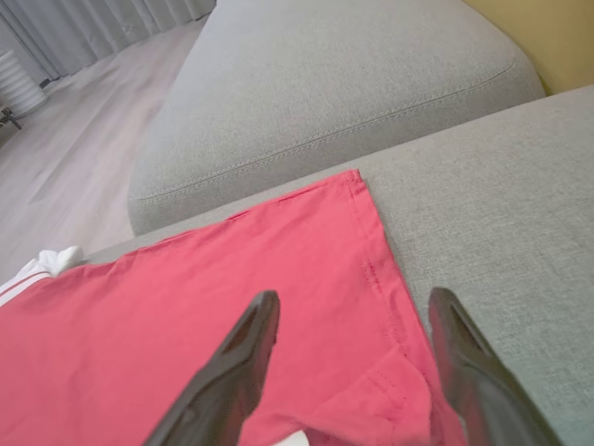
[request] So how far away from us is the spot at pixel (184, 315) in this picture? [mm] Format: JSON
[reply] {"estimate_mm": 242}
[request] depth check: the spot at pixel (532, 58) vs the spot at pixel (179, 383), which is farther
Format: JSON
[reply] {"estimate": "spot at pixel (532, 58)"}
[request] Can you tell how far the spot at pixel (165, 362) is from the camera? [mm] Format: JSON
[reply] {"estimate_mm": 217}
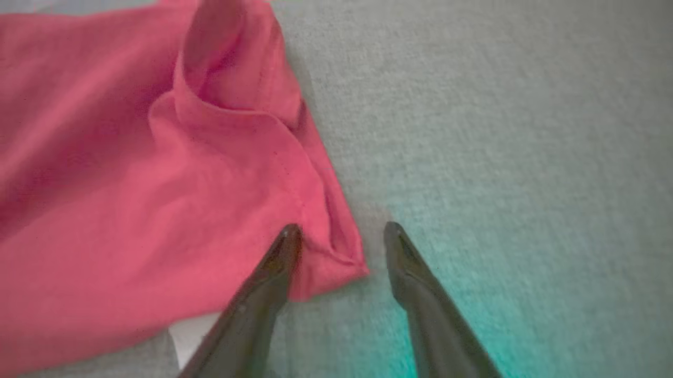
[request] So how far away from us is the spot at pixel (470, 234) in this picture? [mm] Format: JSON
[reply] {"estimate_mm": 97}
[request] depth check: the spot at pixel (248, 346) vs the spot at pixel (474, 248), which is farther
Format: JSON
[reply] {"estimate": "spot at pixel (474, 248)"}
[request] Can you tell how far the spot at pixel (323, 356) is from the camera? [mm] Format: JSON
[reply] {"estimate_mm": 89}
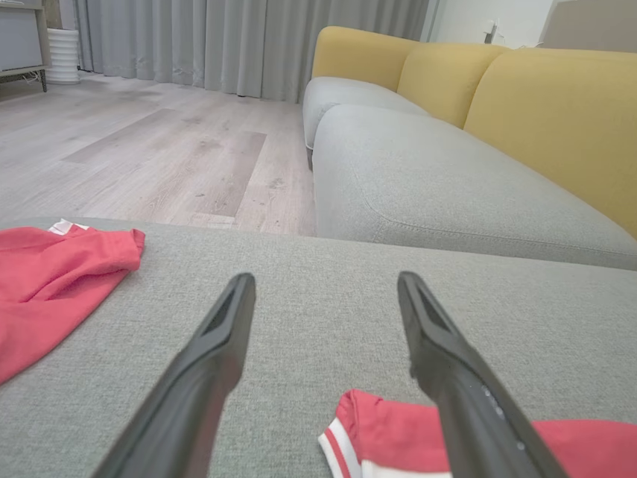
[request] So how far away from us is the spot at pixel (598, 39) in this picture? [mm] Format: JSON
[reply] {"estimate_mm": 1299}
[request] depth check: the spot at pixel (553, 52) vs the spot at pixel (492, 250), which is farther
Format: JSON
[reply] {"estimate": "spot at pixel (553, 52)"}
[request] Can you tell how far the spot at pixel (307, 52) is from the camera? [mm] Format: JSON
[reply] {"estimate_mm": 3375}
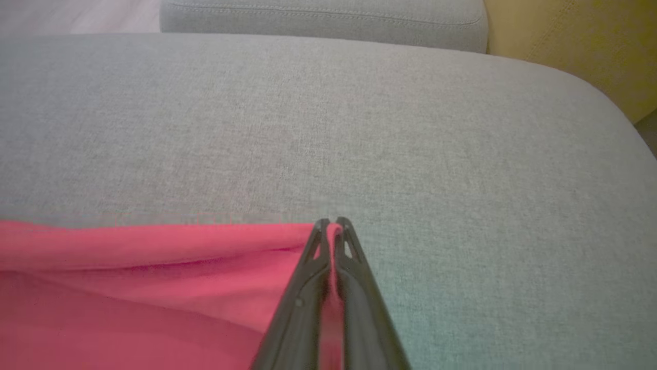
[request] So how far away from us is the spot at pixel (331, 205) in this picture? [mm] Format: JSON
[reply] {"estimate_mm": 171}
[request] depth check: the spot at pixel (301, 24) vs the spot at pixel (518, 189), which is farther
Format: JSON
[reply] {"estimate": "spot at pixel (301, 24)"}
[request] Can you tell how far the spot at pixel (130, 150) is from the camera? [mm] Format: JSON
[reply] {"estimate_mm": 183}
